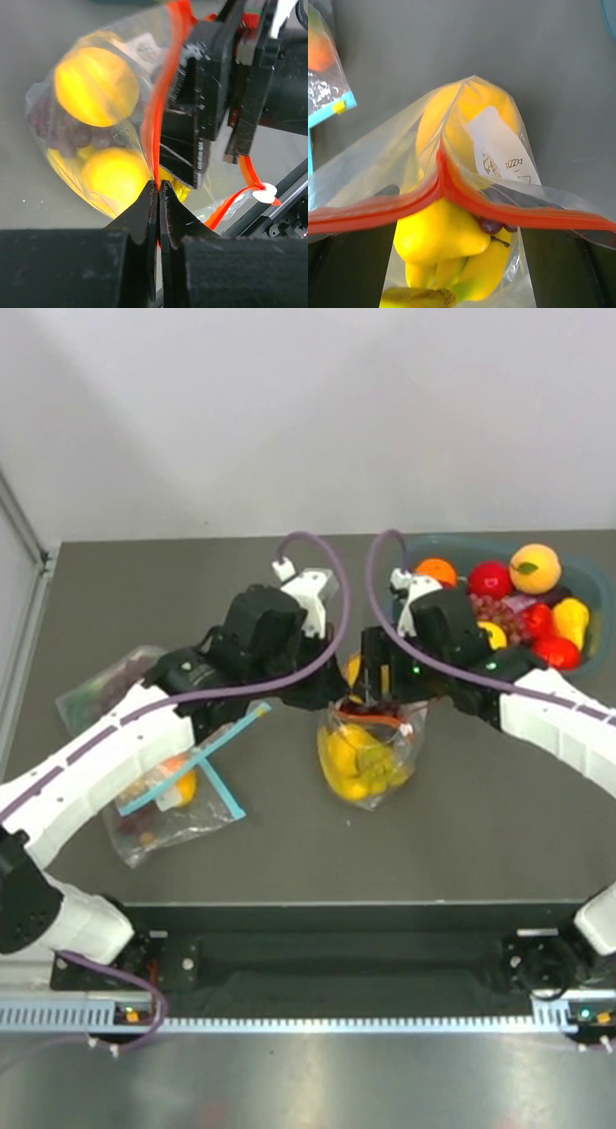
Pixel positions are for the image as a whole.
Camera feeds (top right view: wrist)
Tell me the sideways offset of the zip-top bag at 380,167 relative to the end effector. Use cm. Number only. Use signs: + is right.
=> -11
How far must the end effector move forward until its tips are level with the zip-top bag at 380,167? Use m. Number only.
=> 0.12
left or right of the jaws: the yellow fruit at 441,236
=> left
